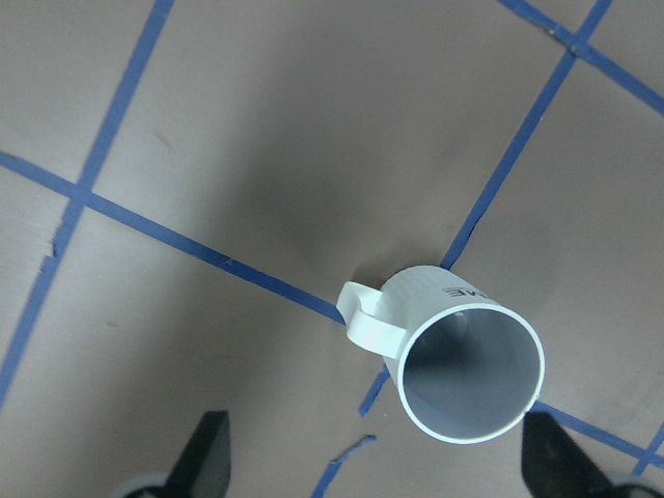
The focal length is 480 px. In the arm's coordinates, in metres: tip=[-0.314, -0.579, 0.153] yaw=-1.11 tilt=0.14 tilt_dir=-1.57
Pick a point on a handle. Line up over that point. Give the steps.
Handle: pixel (381, 337)
Where the gripper would land: (320, 287)
Gap right in the image ≈ 0.026 m
Gap up in the image ≈ -0.008 m
Image right, in the arm's axes = (cos(yaw), sin(yaw)) = (cos(-1.11), sin(-1.11)) = (0.445, -0.896)
Image up, in the arm's axes = (-sin(yaw), cos(yaw)) = (0.896, 0.445)
Move = gap right × image right + gap up × image up = 0.026 × (0.445, -0.896) + (-0.008) × (0.896, 0.445) = (0.004, -0.027) m
Goal = tip + move = (-0.314, -0.579) + (0.004, -0.027) = (-0.310, -0.606) m
Distance to move = √(0.004² + (-0.027)²) = 0.027 m
Lined up before moving (within 0.02 m)? 0.027 ≥ 0.02, so no
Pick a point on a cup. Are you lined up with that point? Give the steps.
Cup: pixel (464, 358)
Where the gripper would land: (320, 287)
Gap right in the image ≈ 0.095 m
Gap up in the image ≈ -0.047 m
Image right, in the arm's axes = (cos(yaw), sin(yaw)) = (cos(-1.11), sin(-1.11)) = (0.445, -0.896)
Image up, in the arm's axes = (-sin(yaw), cos(yaw)) = (0.896, 0.445)
Move = gap right × image right + gap up × image up = 0.095 × (0.445, -0.896) + (-0.047) × (0.896, 0.445) = (0.000, -0.106) m
Goal = tip + move = (-0.314, -0.579) + (0.000, -0.106) = (-0.314, -0.685) m
Distance to move = √(0.000² + (-0.106)²) = 0.106 m
Lined up (within 0.02 m)? 0.106 ≥ 0.02, so no
